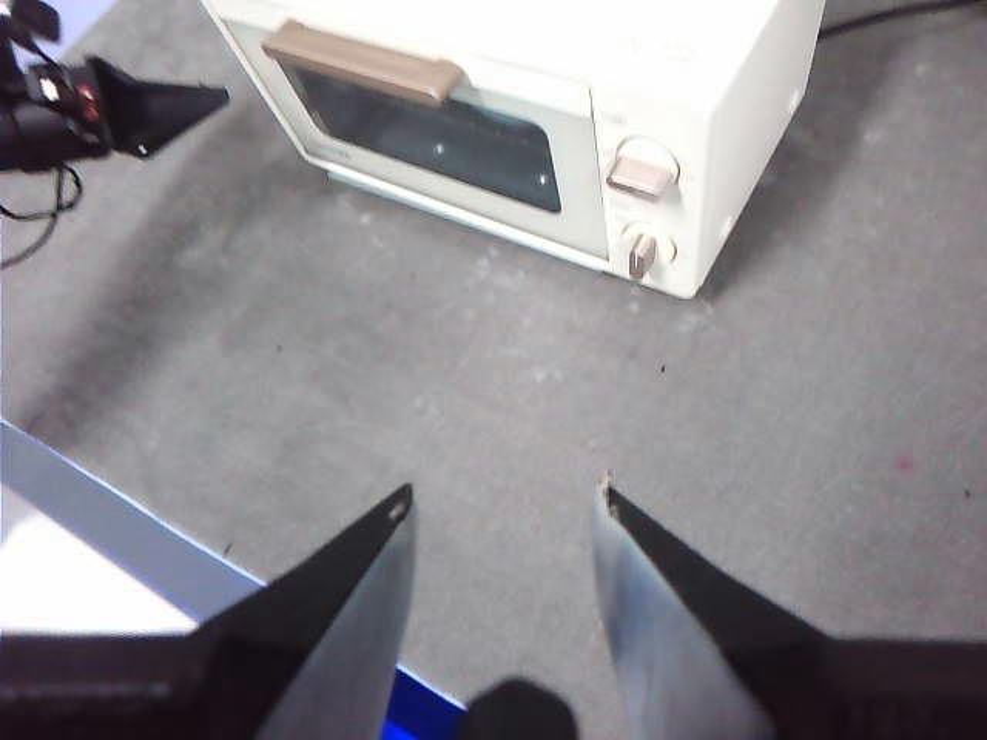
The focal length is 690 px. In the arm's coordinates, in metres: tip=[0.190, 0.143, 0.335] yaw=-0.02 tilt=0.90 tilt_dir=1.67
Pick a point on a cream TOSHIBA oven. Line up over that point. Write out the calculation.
Cream TOSHIBA oven: at (602, 134)
Where the gripper would land: (580, 682)
Error right in the image: about 0.031 m
Error up in the image: about 0.255 m
Image right, in the arm's axes = (cos(yaw), sin(yaw)) = (cos(-0.02), sin(-0.02)) = (1.000, -0.020)
Image up, in the arm's axes = (-sin(yaw), cos(yaw)) = (0.020, 1.000)
Move = error right * image right + error up * image up = 0.031 * (1.000, -0.020) + 0.255 * (0.020, 1.000) = (0.036, 0.254) m
Goal = tip + move = (0.190, 0.143) + (0.036, 0.254) = (0.226, 0.397) m
Distance to move = sqrt(0.036^2 + 0.254^2) = 0.257 m
Already lined up (within 0.02 m)? 0.257 >= 0.02, so no
